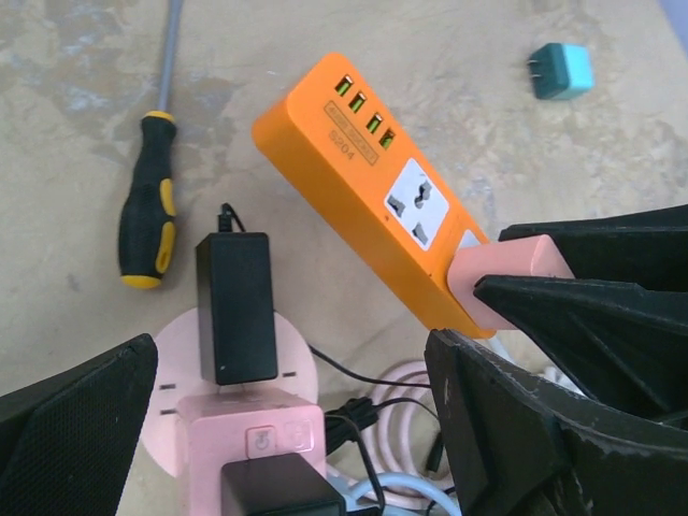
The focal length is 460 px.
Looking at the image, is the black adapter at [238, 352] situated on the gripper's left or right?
left
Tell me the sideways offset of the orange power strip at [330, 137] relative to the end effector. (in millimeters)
11 millimeters to the right
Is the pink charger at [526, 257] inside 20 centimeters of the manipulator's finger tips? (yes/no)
yes
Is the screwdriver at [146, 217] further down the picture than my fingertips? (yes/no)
no
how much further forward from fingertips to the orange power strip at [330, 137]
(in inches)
approximately 3.5 inches
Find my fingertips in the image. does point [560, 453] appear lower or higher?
lower
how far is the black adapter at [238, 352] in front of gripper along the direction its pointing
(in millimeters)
approximately 29 millimeters
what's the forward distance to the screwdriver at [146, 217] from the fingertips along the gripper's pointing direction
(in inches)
approximately 3.9 inches
